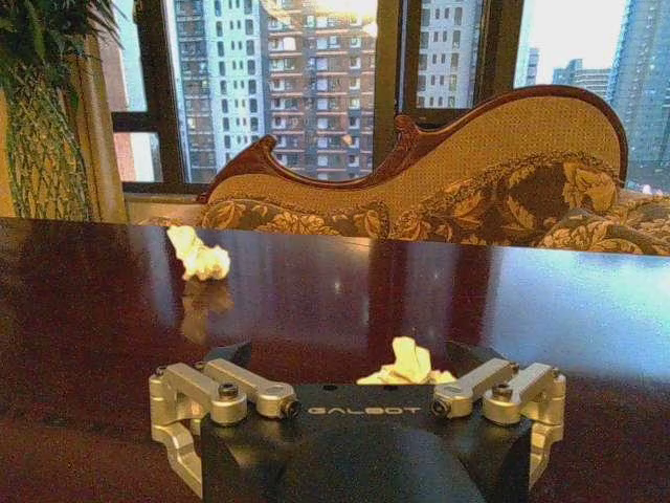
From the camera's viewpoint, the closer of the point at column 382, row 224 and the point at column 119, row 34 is the point at column 382, row 224.
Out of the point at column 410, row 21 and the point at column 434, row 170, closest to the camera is the point at column 434, row 170.
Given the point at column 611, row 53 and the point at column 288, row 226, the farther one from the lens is the point at column 611, row 53.
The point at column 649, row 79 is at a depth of 1.70 meters.
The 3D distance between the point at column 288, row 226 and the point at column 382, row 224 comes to 0.32 meters.
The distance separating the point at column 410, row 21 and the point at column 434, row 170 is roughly 0.82 meters.
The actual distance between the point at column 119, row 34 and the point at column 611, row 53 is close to 2.30 meters.
